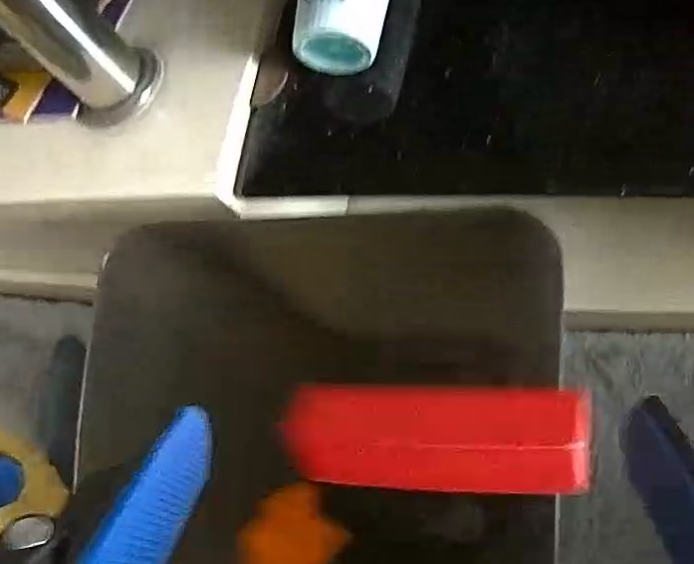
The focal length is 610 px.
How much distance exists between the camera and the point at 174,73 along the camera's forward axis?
293 millimetres

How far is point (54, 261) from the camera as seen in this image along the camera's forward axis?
1.443 ft

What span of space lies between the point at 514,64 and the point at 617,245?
16.4cm

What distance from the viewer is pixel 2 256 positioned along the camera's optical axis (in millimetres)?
460

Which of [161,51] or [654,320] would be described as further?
[654,320]

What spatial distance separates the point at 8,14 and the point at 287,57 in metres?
0.137

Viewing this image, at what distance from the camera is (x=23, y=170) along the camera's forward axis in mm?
308

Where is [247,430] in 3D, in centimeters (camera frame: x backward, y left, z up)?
(-22.4, 3.8, -5.6)

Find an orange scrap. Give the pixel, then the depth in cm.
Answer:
(292, 536), 20.7 cm

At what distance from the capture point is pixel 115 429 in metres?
0.242

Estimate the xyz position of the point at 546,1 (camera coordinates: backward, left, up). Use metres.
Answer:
(-0.252, -0.090, 0.130)

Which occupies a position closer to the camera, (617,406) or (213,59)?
(213,59)

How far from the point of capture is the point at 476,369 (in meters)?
0.201

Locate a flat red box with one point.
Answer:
(435,441)

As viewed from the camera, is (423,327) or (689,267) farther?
(689,267)

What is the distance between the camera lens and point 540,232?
20.8 centimetres

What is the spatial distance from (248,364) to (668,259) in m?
0.267

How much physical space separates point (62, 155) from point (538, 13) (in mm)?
252

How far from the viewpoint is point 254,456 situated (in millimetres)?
220
